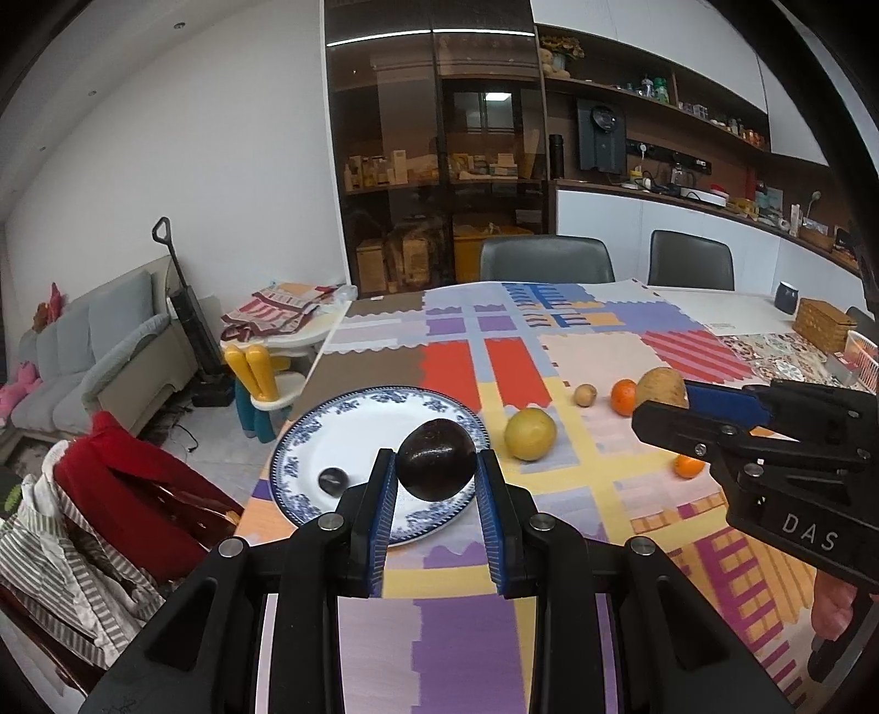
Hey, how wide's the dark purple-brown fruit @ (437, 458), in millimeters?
29 mm

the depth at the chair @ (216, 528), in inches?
12.9 in

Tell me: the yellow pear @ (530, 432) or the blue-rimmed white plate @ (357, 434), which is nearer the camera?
the yellow pear

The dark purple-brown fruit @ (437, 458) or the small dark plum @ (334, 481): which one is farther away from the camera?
the small dark plum

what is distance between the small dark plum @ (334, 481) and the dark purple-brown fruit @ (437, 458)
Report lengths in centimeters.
19.7 cm

